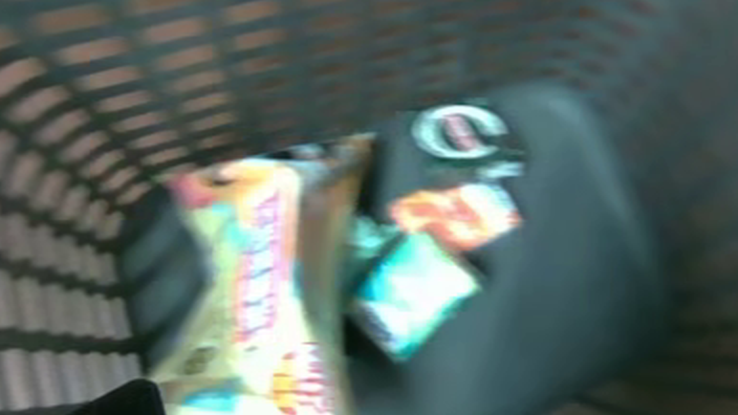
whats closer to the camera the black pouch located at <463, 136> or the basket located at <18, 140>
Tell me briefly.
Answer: It's the basket.
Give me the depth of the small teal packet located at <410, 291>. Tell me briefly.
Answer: The small teal packet located at <410, 291> sits about 42.9 cm away.
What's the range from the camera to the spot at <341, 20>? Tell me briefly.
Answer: Looks like 33.3 cm.
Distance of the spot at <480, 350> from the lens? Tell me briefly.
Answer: Looks like 42.0 cm.
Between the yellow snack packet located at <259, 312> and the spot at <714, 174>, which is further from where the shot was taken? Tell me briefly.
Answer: Probably the yellow snack packet located at <259, 312>.
